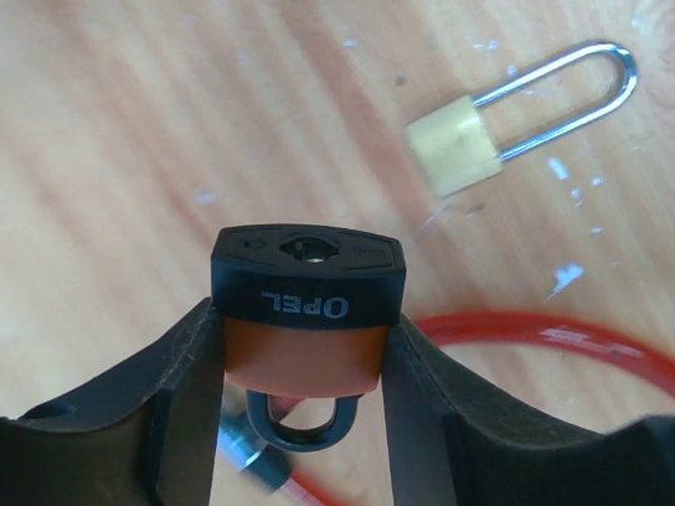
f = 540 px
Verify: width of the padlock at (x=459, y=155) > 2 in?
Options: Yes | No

No

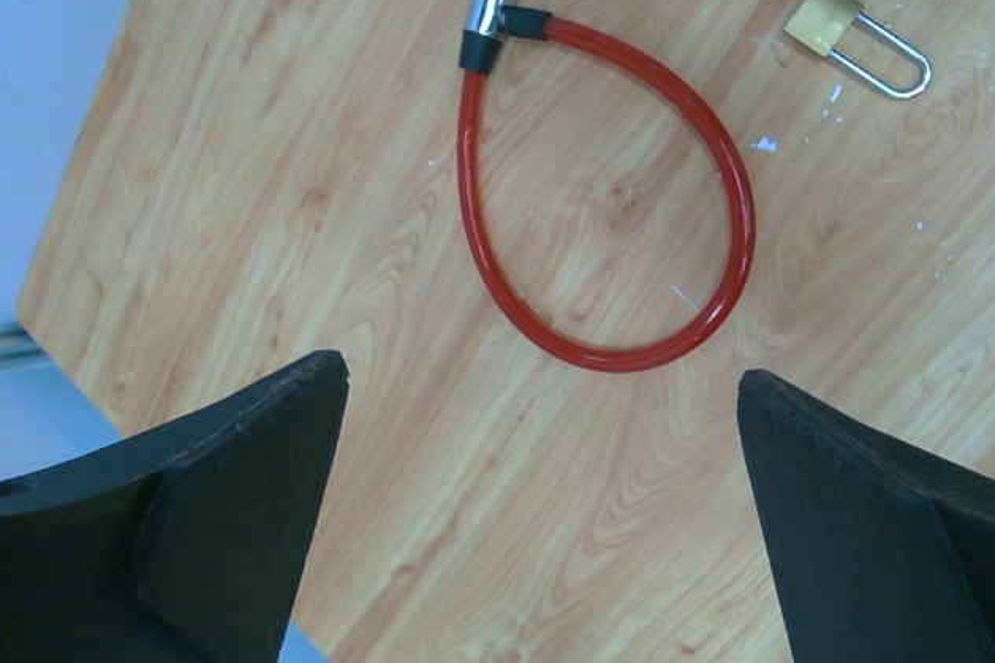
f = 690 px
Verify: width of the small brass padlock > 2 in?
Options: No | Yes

No

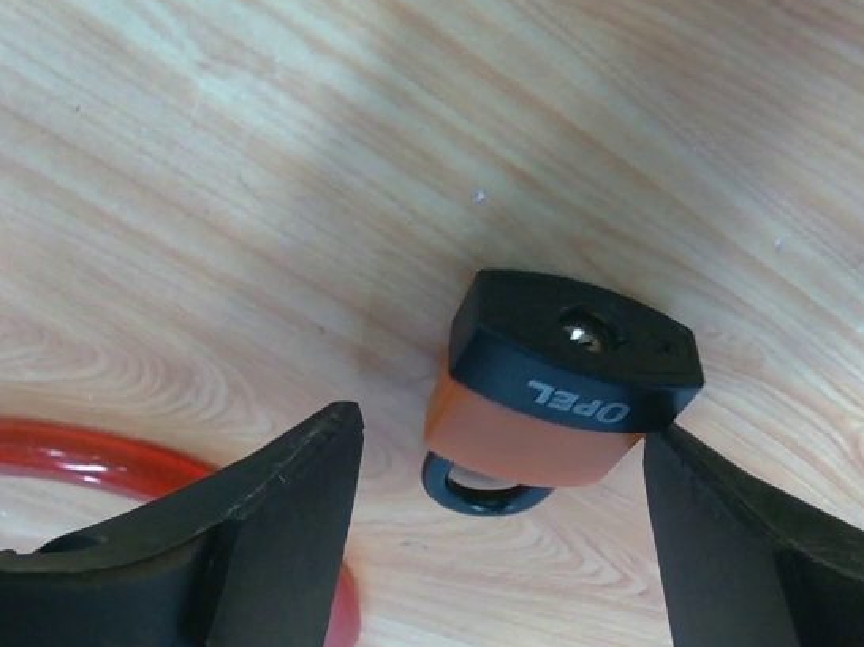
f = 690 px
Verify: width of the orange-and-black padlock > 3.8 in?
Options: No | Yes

No

